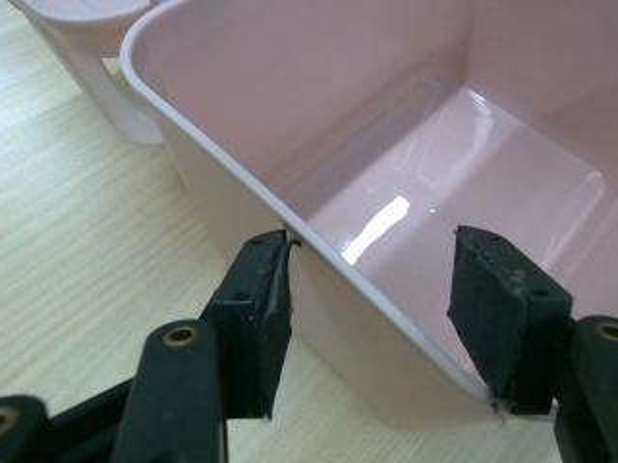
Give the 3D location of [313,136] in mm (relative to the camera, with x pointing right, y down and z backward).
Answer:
(3, -55, -241)

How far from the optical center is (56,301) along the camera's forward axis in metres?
0.22

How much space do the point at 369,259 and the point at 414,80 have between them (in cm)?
13.6

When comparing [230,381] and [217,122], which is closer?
[230,381]

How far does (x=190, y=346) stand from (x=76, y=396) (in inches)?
6.79

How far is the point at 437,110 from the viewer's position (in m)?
0.28

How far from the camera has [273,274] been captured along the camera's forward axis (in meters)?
0.08

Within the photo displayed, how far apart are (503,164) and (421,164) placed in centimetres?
5.2

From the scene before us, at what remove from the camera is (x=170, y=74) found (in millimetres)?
143

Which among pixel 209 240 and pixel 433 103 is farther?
pixel 433 103

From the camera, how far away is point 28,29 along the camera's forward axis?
0.33 metres

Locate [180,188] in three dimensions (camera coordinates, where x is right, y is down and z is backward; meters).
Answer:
(-0.076, -0.026, -0.257)

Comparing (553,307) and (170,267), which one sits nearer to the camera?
(553,307)

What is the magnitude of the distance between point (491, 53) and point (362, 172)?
0.382 ft

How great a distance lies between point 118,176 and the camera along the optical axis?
262 millimetres

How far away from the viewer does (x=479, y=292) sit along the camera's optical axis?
80 millimetres

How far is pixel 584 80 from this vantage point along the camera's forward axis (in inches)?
8.94

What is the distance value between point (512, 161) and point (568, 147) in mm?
40

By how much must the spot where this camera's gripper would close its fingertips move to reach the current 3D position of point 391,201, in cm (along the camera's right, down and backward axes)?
(3.1, -2.5, -13.3)

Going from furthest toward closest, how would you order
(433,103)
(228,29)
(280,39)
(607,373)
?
(433,103)
(280,39)
(228,29)
(607,373)

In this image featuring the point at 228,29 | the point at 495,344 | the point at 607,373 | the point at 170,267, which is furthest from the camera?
the point at 170,267

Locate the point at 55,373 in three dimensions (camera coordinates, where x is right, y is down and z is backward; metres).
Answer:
(-0.120, 0.067, -0.206)

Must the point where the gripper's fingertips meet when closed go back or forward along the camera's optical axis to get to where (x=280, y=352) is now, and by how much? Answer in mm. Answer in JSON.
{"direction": "back", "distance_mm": 30}

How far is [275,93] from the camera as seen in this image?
19.5 centimetres

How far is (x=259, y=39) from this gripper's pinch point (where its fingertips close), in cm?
10.9

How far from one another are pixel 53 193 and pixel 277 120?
14.7 centimetres

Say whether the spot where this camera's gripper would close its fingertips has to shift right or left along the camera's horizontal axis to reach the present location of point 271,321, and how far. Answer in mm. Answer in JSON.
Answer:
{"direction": "left", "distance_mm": 25}
